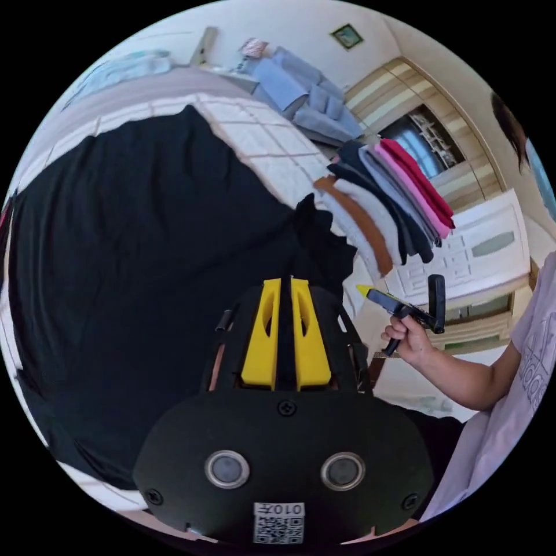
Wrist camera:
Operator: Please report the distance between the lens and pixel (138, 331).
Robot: 7.4 inches
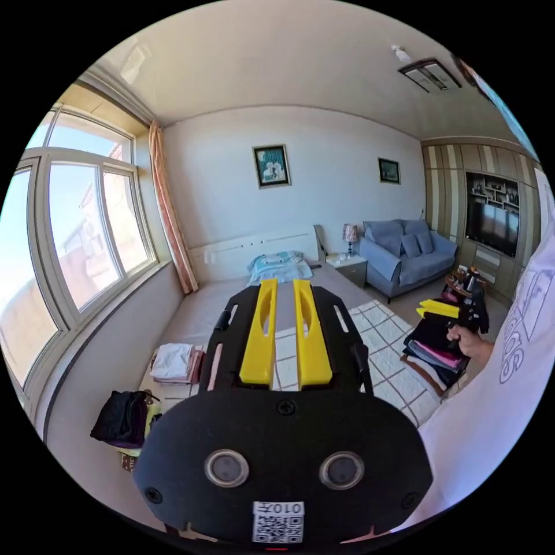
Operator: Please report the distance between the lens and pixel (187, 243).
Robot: 89.0 inches
